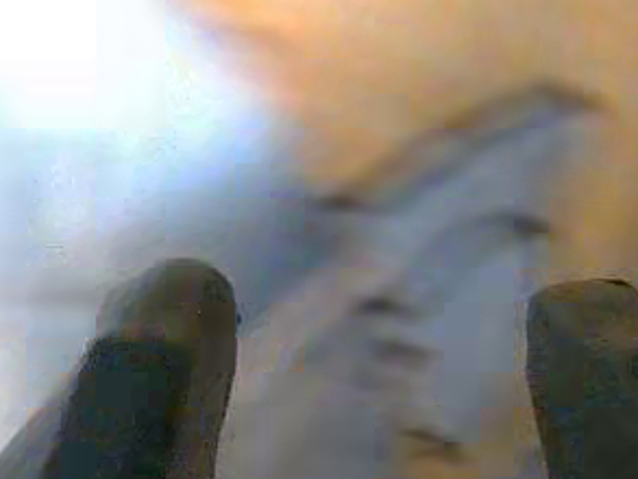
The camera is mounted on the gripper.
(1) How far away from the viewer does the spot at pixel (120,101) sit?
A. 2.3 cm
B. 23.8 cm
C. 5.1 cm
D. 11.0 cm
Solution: B.
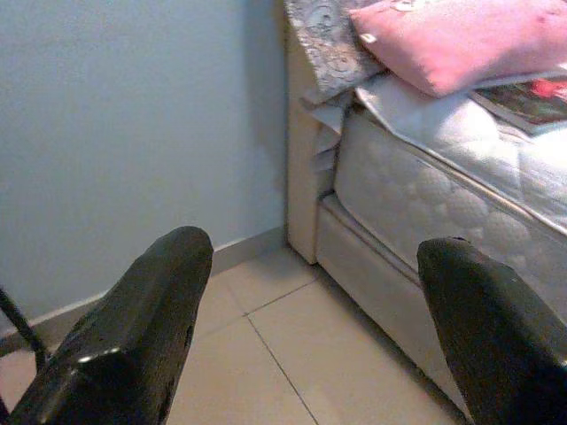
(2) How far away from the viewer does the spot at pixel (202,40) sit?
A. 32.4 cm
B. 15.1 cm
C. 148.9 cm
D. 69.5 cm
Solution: D.
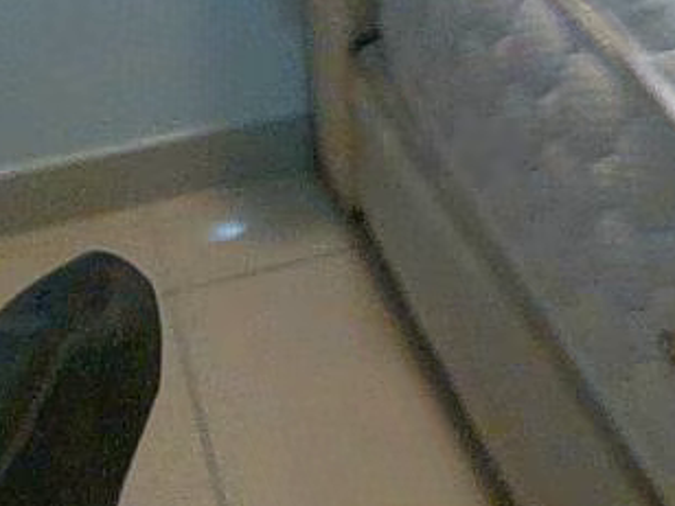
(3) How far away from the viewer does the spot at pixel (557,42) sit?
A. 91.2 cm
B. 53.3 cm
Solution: B.
